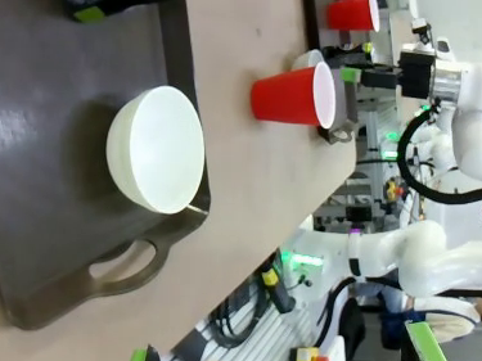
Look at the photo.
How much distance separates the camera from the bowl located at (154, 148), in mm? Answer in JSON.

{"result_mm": 393}

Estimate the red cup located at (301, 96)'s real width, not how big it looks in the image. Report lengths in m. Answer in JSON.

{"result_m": 0.074}

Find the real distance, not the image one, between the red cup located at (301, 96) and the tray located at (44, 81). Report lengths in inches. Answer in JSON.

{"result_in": 14.3}

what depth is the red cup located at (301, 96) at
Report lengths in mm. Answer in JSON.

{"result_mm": 627}

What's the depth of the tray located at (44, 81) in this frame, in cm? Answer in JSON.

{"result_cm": 35.4}

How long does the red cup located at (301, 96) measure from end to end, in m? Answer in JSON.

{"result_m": 0.123}

